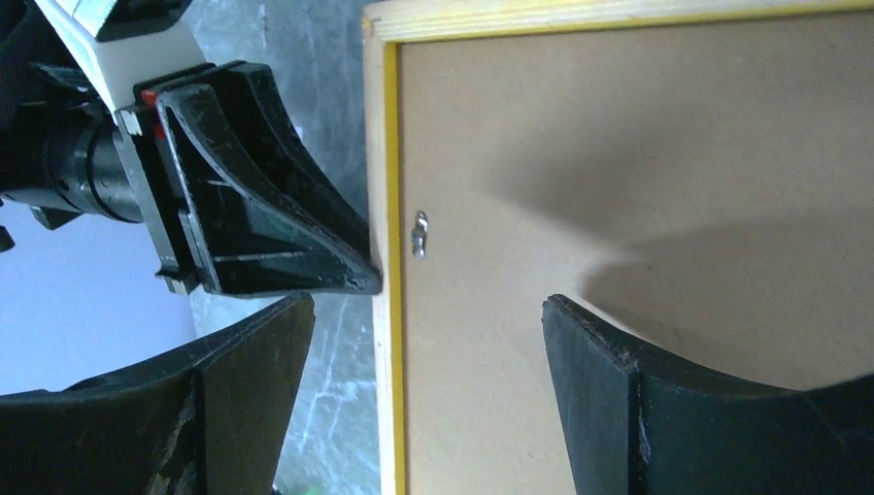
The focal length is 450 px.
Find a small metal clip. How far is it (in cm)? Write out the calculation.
Location: (419, 231)
Endpoints: (417, 258), (421, 212)
Size in the image = sqrt((421 - 417)^2 + (258 - 212)^2) = 46 px
True size: about 2.3 cm
Distance from the camera = focal length * true size / size in the image = 450 * 2.3 / 46 = 22.5 cm
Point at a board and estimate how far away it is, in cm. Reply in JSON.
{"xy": [632, 167], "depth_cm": 13.7}
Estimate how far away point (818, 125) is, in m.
0.10
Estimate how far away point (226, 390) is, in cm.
9.0
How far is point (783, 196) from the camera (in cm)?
11.3
